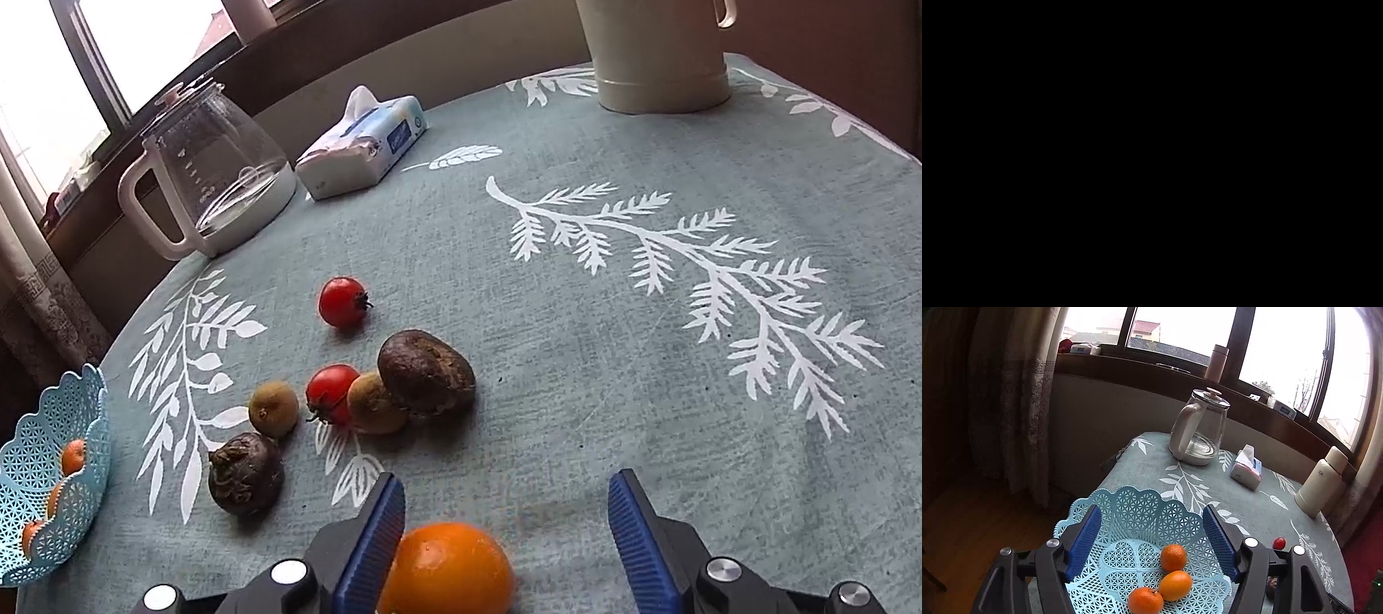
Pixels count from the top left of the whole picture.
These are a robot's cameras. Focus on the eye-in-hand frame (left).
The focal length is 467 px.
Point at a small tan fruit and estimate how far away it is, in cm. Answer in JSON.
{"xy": [375, 402], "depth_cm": 18.3}
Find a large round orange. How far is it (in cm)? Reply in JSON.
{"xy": [448, 585], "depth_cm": 11.0}
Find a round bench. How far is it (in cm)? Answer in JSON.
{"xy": [775, 468], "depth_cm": 12.9}
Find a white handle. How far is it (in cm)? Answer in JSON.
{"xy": [132, 201], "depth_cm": 35.7}
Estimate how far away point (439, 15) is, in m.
0.511
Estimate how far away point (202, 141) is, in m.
0.395
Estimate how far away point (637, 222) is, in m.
0.234
